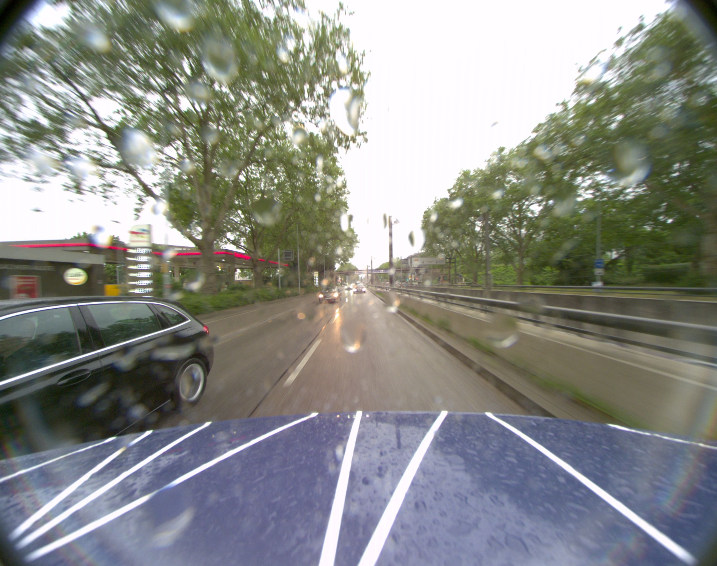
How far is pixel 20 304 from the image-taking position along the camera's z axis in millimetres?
16142

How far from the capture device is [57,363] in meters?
2.18

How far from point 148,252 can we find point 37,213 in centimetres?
640

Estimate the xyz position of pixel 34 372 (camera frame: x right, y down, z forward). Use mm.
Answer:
(-2666, 714, 2062)

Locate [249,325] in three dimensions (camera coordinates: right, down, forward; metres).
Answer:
(-4.52, 1.62, 10.31)

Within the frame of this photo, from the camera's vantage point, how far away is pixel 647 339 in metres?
8.93

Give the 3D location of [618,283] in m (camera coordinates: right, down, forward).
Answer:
(41.00, -0.29, 39.94)

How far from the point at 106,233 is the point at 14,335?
242ft

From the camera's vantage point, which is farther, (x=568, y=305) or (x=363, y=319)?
(x=568, y=305)

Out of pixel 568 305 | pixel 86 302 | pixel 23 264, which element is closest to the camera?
pixel 568 305

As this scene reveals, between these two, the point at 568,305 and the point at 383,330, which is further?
the point at 568,305

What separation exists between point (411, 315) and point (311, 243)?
38.0m

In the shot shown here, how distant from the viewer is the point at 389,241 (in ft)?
65.5

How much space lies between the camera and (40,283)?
17.2 meters

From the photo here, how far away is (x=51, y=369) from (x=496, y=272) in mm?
82313

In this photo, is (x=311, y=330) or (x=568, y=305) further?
(x=568, y=305)

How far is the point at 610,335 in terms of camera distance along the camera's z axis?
1025 centimetres

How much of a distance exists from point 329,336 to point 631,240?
40.9m

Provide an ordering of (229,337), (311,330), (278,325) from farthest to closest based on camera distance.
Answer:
(278,325) → (311,330) → (229,337)

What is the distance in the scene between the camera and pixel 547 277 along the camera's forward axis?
2490 inches

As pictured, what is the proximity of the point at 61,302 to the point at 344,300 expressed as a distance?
21.1m

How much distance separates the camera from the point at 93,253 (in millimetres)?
22995

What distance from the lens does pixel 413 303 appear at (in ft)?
36.2
